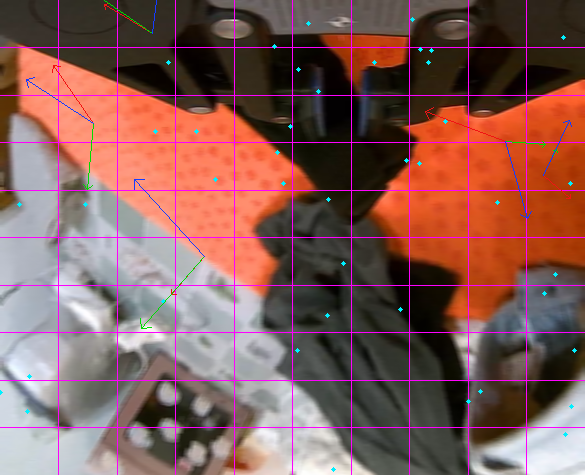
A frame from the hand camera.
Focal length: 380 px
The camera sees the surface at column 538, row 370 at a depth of 26.6 centimetres.
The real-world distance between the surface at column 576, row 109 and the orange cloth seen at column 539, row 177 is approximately 6.4 centimetres.
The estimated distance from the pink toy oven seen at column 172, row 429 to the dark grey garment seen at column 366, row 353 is 62.3 centimetres.
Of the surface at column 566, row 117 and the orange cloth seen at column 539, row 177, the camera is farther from the orange cloth seen at column 539, row 177.
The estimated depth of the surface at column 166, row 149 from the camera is 39.5 centimetres.
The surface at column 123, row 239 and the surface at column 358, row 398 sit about 43.0 centimetres from each other.
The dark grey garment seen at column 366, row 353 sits 35.1 centimetres from the camera.
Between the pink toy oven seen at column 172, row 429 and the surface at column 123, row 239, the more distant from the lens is the pink toy oven seen at column 172, row 429.
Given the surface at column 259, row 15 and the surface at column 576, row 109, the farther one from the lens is the surface at column 576, row 109.
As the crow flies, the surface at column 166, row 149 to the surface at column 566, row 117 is 38.1 centimetres.
